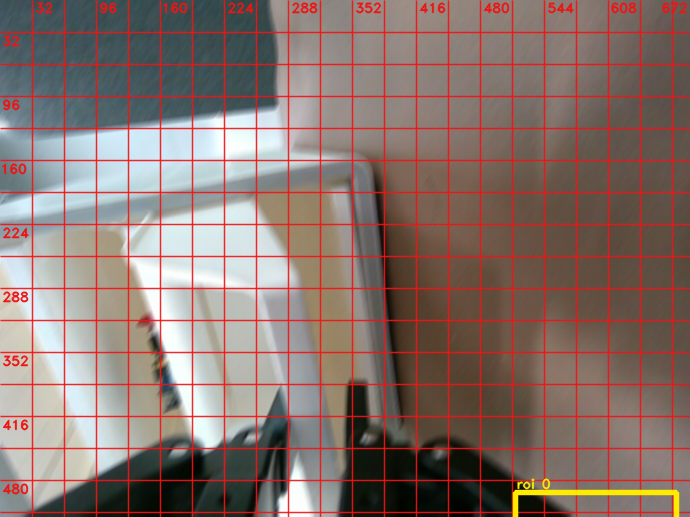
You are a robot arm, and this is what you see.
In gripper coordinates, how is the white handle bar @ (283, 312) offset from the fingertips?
left 0.9 cm, up 5.0 cm and back 3.3 cm
